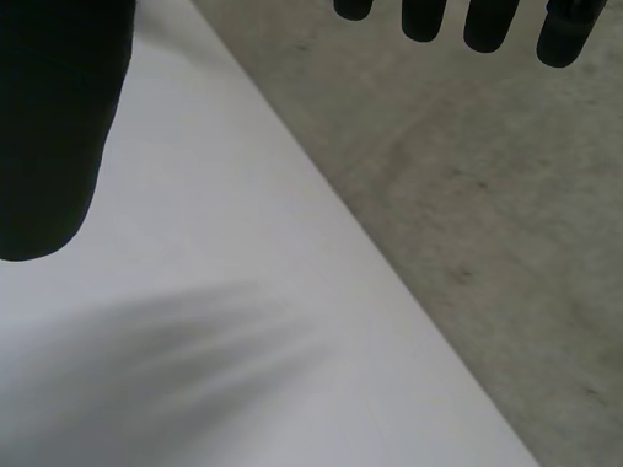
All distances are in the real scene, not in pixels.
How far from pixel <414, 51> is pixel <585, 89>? 0.227 meters
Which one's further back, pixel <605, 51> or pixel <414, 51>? pixel <414, 51>
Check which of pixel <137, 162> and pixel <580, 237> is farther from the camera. pixel <580, 237>
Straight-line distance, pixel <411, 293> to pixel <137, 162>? 0.419 meters
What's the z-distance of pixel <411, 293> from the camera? 0.673 meters
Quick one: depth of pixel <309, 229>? 0.556 meters
